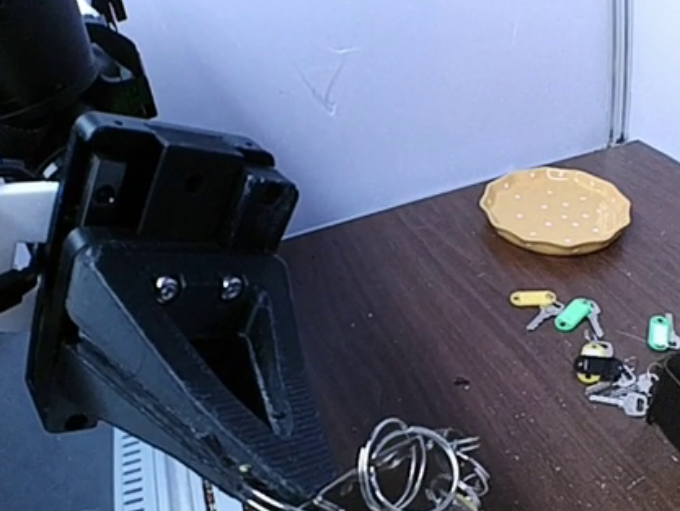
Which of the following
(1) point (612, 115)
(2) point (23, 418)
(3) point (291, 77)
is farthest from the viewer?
(1) point (612, 115)

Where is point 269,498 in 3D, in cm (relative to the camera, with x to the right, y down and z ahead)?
(-1.5, 5.3, 11.3)

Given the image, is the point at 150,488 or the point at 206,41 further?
the point at 206,41

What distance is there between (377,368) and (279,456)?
1.322 ft

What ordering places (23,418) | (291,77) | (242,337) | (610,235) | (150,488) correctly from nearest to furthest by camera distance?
(242,337)
(150,488)
(23,418)
(610,235)
(291,77)

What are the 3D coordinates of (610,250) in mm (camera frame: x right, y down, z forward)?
(321, -9, 606)

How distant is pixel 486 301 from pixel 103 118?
492mm

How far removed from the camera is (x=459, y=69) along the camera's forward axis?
76.8 cm

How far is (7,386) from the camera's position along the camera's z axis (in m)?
0.548

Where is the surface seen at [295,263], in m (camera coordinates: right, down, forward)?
(-0.054, 0.010, 0.679)

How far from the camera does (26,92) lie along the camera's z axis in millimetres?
167

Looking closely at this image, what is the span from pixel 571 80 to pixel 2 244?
88.9cm

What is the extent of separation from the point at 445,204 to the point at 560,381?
33.8 centimetres

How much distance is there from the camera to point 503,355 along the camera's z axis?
1.646ft

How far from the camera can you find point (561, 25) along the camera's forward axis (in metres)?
0.778

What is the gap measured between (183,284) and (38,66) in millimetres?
101

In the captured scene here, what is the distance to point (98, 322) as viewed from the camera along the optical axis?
0.126 metres

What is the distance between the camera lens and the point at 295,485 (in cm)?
11.2

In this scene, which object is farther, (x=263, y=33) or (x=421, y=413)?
(x=263, y=33)

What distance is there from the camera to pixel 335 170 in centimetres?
78.9

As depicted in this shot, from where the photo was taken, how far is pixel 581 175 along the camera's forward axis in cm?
71.6

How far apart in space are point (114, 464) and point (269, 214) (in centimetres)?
38.6
